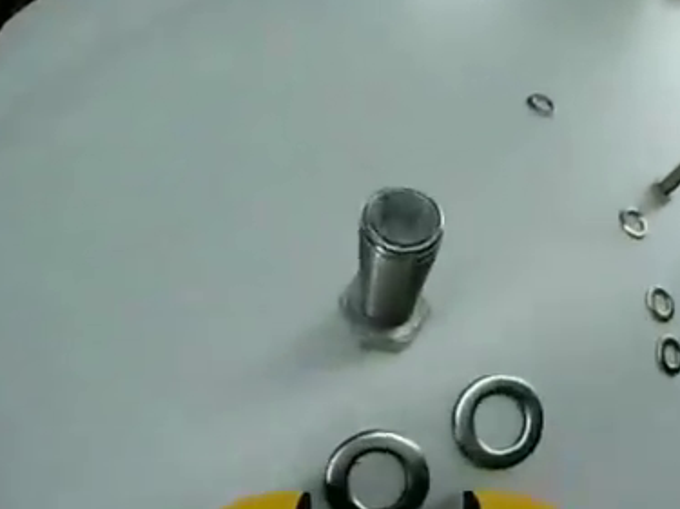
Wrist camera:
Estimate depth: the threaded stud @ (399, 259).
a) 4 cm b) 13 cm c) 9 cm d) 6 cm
c) 9 cm
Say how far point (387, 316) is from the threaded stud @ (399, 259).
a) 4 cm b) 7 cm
a) 4 cm
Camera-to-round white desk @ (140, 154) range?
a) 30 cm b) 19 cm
b) 19 cm
